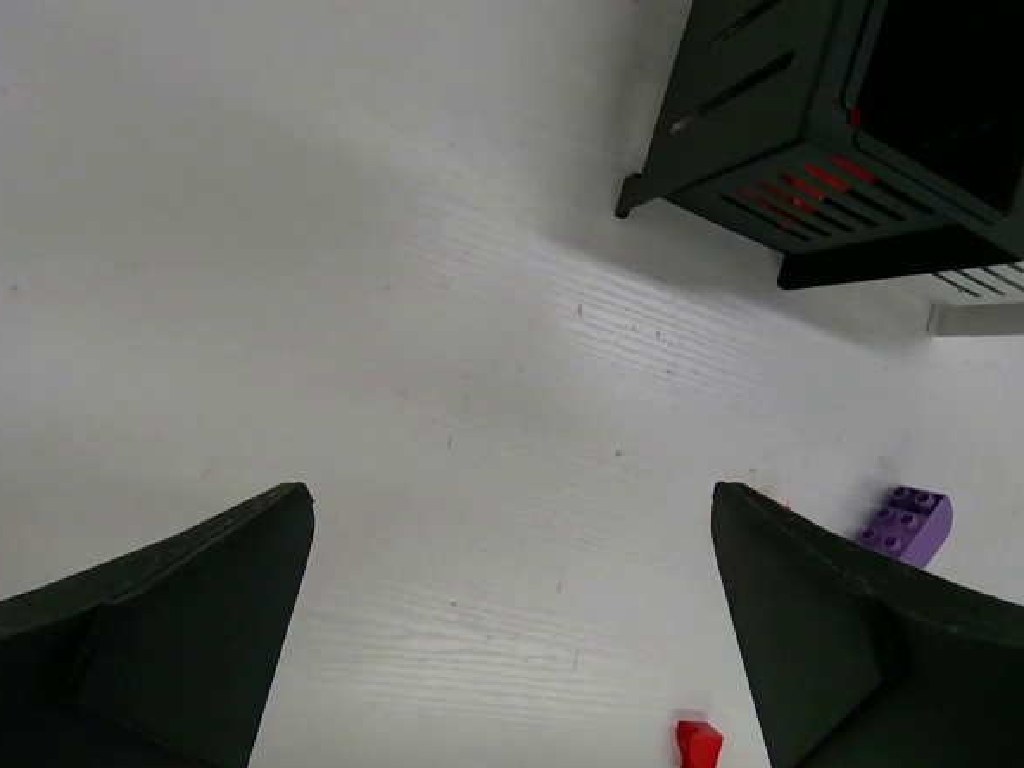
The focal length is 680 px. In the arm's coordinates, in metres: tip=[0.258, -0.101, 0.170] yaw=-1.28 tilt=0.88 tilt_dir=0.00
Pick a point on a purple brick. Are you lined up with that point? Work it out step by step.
Purple brick: pixel (910, 527)
Where the gripper would land if lowered vertically: (402, 440)
Gap right in the image ~ 0.272 m
Gap up in the image ~ -0.056 m
Image right, in the arm's axes = (cos(yaw), sin(yaw)) = (cos(-1.28), sin(-1.28)) = (0.287, -0.958)
Image up, in the arm's axes = (-sin(yaw), cos(yaw)) = (0.958, 0.287)
Move = gap right * image right + gap up * image up = 0.272 * (0.287, -0.958) + (-0.056) * (0.958, 0.287) = (0.024, -0.277) m
New position = tip + move = (0.258, -0.101) + (0.024, -0.277) = (0.282, -0.378) m
Distance to move = sqrt(0.024**2 + (-0.277)**2) = 0.278 m
Lined up (within 0.02 m)? 0.278 >= 0.02, so no
